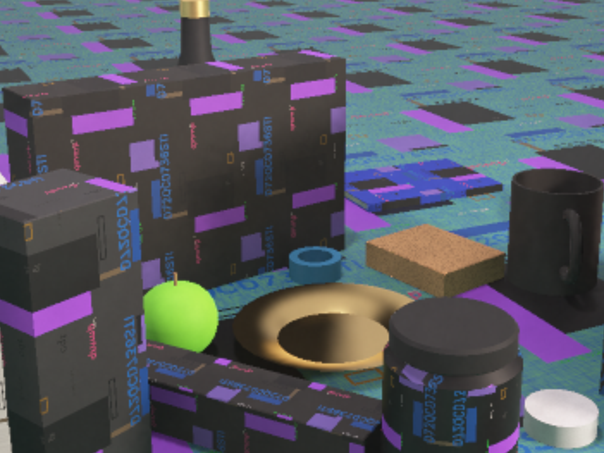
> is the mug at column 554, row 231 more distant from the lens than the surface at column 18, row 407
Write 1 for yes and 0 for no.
1
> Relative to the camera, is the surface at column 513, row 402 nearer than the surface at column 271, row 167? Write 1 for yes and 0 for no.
1
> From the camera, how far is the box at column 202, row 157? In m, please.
Close to 0.802 m.
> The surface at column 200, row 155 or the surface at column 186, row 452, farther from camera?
Farther: the surface at column 200, row 155
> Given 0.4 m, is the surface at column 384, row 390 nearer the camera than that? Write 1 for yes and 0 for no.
0
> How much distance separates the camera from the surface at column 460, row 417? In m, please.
0.490 m from the camera.
